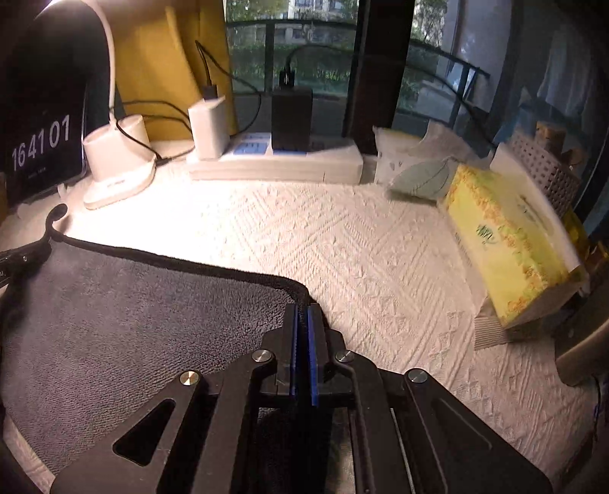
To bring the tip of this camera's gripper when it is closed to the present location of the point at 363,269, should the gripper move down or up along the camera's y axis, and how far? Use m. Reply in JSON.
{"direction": "up", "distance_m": 0.021}

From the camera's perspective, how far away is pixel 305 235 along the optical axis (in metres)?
0.184

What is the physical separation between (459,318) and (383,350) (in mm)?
68

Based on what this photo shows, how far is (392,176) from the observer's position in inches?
8.29

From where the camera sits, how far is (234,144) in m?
0.237

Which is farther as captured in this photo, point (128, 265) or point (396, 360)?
point (128, 265)

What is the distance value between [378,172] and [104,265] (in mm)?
270

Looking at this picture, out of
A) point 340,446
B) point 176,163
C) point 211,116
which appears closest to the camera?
point 340,446

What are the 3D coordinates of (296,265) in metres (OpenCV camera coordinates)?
(-0.004, 0.012, 0.164)

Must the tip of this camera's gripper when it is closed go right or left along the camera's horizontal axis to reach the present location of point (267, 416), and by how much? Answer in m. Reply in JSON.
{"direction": "left", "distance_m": 0.018}

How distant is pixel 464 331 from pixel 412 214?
0.127 meters

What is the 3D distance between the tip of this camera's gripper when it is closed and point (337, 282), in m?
0.037

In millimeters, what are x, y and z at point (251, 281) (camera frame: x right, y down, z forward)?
(-32, 21, 146)

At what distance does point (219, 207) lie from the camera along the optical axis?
20.1 cm

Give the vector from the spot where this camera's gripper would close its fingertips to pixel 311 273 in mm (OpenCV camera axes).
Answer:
(6, -20, 32)

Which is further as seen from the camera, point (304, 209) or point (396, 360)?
point (304, 209)

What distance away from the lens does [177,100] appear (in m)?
0.213

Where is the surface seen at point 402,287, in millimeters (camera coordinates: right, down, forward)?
(72, 28, 155)

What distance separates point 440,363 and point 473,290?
7.0 centimetres

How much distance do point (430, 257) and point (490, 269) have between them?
5.9 cm

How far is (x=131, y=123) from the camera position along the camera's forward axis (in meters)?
0.198

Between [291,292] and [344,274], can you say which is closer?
[291,292]

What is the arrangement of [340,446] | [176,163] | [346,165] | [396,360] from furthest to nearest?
[176,163]
[346,165]
[396,360]
[340,446]

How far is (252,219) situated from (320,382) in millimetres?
151

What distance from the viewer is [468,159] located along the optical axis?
20.4 centimetres

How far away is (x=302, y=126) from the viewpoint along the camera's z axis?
0.678 ft

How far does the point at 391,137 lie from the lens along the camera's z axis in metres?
0.255
